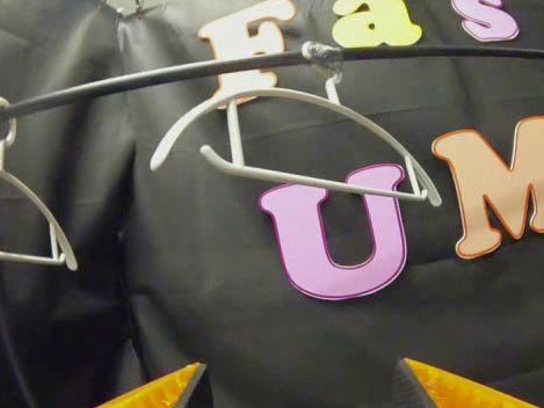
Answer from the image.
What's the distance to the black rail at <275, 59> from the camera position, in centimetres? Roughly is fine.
The camera is 34 centimetres from the black rail at <275, 59>.
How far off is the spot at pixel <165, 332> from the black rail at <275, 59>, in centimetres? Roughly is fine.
The distance is about 62 centimetres.
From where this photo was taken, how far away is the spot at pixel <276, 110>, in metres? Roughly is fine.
Looks like 0.79 metres.
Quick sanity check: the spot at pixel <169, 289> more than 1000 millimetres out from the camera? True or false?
False
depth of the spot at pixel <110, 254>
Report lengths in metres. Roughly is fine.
About 0.70 metres from the camera.
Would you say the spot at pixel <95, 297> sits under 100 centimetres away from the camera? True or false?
True
